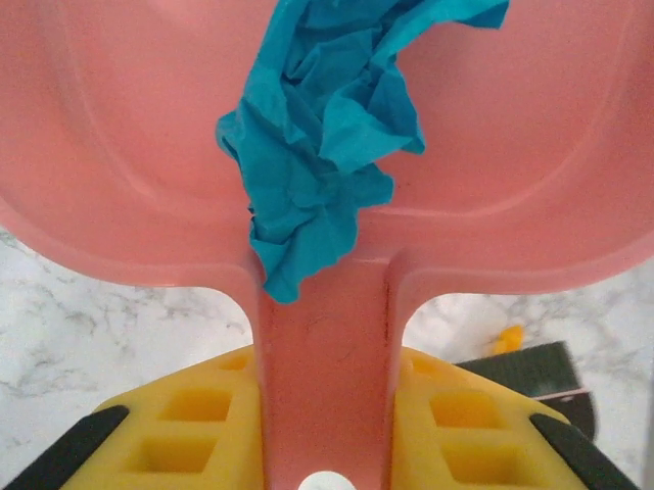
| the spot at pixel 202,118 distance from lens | 92 mm |
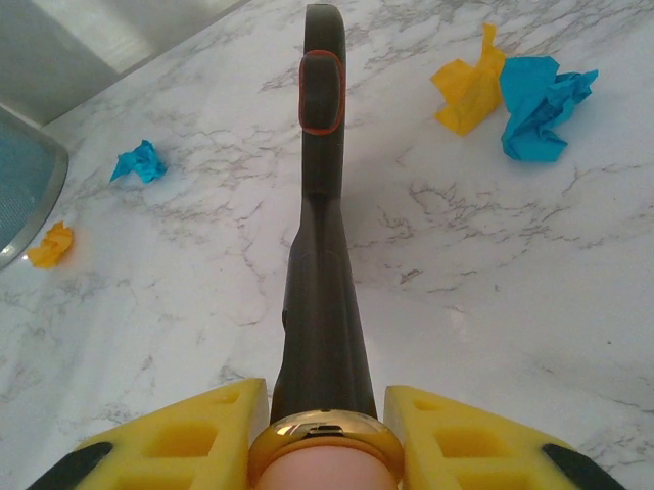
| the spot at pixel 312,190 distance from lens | 163 mm |
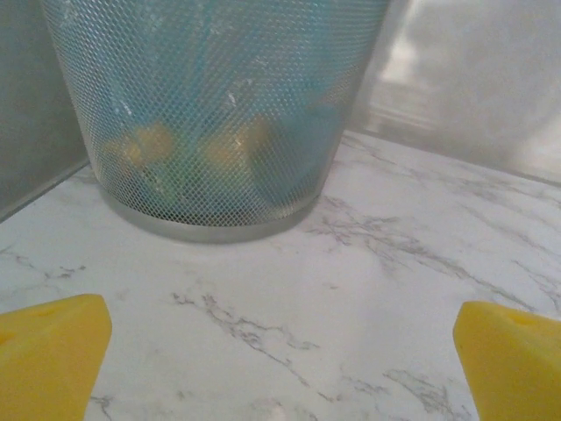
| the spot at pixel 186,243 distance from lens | 260 mm |
